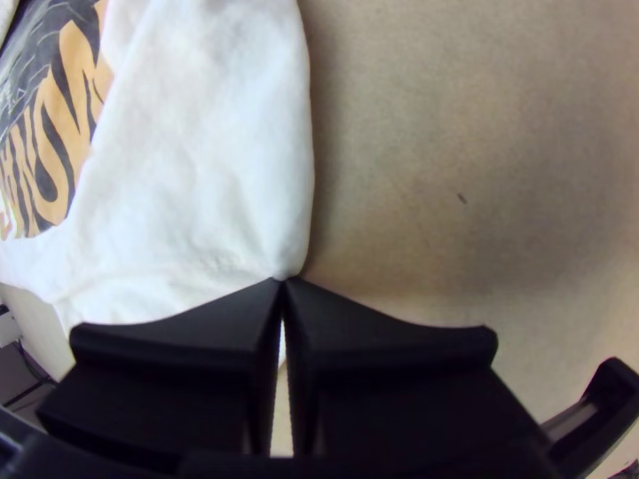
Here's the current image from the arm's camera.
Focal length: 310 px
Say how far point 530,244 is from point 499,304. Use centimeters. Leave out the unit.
2.4

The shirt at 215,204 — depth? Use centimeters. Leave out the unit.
10.8

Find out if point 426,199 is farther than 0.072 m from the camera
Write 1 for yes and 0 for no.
1

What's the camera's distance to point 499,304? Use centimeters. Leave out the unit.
9.6

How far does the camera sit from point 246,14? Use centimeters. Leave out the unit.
8.0

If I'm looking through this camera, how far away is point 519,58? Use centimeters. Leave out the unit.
6.7

